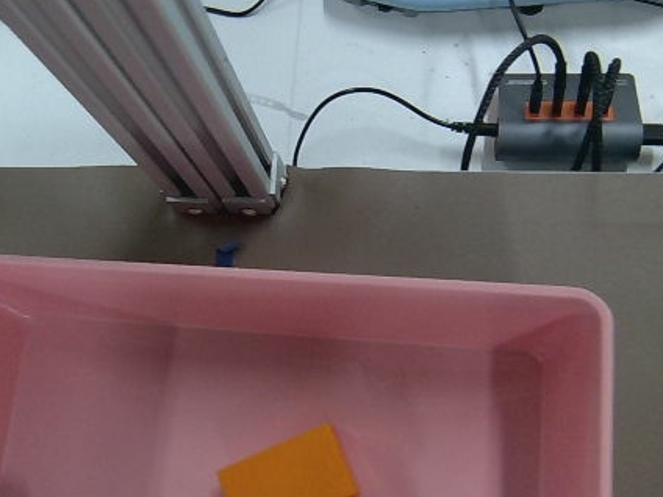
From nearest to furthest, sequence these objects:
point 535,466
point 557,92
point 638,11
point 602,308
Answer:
1. point 602,308
2. point 535,466
3. point 557,92
4. point 638,11

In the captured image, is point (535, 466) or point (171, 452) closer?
point (535, 466)

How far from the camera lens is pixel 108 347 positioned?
16.56 inches

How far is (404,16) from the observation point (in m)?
0.586

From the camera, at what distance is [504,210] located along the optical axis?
416 mm

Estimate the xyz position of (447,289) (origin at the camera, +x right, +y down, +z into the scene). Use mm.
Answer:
(49, 17, 305)

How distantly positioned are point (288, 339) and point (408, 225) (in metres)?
0.095

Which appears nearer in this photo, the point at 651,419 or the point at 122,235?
the point at 651,419

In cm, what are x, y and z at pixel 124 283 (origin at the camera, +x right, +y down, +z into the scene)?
(-10.1, 1.7, 34.7)

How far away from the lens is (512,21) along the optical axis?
571 mm

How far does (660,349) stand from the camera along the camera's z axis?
0.383m

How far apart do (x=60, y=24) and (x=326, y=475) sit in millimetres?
235

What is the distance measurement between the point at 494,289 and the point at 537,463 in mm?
123

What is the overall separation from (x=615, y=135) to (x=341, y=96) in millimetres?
201

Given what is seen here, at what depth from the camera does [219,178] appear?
0.390 meters

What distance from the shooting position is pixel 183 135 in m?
0.339

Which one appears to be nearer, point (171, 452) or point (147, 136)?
point (147, 136)

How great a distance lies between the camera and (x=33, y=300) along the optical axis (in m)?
0.403

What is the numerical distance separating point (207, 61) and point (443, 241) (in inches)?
7.11

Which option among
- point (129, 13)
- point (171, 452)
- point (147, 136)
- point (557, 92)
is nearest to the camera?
point (129, 13)

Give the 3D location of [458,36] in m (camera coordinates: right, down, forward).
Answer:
(0.098, -0.163, 0.574)

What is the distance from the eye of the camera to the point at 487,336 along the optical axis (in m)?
0.371

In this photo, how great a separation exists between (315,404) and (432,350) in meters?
0.071
